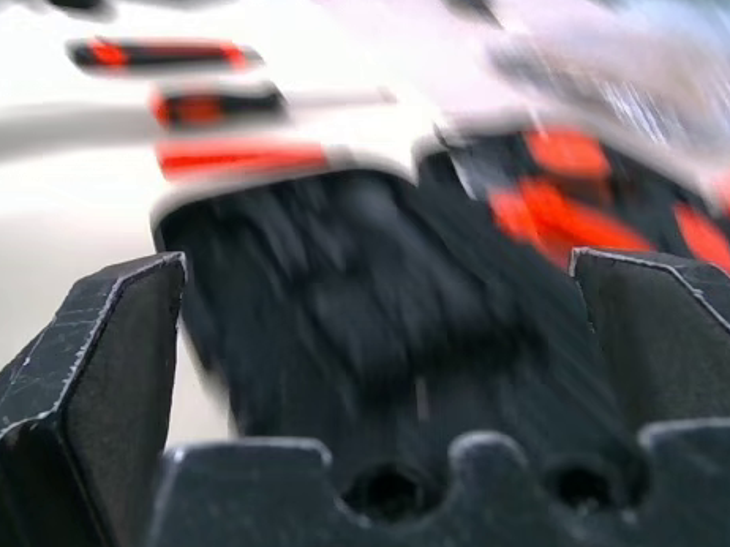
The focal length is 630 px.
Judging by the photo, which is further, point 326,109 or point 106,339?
point 326,109

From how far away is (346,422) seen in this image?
0.758ft

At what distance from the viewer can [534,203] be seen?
1.126 ft

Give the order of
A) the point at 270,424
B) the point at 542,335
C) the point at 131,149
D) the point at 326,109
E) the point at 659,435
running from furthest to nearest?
1. the point at 326,109
2. the point at 131,149
3. the point at 542,335
4. the point at 270,424
5. the point at 659,435

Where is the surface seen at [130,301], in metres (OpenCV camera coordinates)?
(-0.029, 0.003, 0.075)

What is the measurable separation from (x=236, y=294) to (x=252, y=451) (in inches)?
9.38

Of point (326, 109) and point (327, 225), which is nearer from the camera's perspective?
point (327, 225)

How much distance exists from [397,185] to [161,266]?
0.880 ft

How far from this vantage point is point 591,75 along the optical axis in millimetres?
514

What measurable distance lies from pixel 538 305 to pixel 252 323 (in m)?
0.125

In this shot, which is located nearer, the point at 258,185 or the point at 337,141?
the point at 258,185

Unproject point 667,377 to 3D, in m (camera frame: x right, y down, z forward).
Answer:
(0.038, 0.013, 0.079)

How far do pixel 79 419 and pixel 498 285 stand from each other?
0.244 meters

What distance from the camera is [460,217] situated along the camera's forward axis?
0.325 meters

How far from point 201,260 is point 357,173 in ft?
0.352

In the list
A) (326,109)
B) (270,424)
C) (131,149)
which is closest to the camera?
(270,424)

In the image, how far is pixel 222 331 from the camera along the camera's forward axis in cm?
25.8

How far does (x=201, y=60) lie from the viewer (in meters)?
0.534

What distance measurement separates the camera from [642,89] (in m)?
0.491

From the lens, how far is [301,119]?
0.467 metres

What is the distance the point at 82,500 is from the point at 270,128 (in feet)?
1.345

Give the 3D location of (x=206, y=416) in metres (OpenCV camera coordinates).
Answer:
(-0.062, 0.056, 0.243)

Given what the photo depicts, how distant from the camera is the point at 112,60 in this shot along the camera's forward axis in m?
0.500
